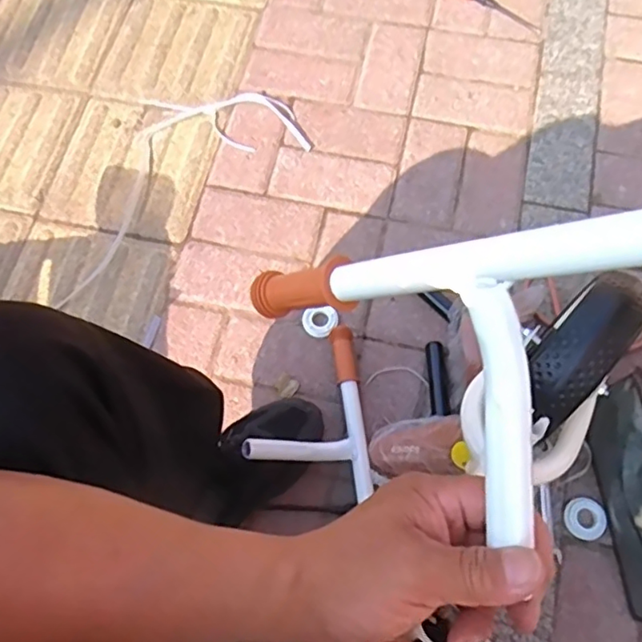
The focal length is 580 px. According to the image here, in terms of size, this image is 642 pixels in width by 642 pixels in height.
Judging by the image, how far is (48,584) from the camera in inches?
10.06

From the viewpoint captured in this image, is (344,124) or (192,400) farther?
(344,124)

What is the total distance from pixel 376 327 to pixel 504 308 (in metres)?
0.558

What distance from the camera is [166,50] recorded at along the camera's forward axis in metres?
0.994

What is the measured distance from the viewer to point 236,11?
1.024m

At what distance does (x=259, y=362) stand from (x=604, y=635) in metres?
0.549

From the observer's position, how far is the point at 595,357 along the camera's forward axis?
577mm

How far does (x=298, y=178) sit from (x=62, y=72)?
450mm

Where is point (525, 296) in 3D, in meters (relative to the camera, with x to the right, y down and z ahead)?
(0.275, -0.033, 0.786)

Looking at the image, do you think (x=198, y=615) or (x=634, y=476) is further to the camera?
(x=634, y=476)

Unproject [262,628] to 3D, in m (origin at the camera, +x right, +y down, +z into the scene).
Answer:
(-0.028, 0.146, 0.277)

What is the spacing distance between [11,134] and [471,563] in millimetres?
981

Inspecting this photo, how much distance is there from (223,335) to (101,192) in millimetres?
308

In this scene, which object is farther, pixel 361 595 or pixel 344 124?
pixel 344 124

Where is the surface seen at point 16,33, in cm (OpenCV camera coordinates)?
(-52.8, -49.9, 101.2)

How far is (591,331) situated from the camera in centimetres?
58.1

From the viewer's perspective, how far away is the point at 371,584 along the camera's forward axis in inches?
10.41

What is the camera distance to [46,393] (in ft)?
1.078

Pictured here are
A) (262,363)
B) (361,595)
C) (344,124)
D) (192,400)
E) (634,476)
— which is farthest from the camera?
(344,124)

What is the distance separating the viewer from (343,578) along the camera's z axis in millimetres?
269

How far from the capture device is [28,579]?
253 millimetres

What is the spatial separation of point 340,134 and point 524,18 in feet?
1.285

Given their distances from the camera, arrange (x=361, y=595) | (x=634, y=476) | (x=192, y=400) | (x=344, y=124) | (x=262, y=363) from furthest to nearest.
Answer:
(x=344, y=124), (x=262, y=363), (x=634, y=476), (x=192, y=400), (x=361, y=595)
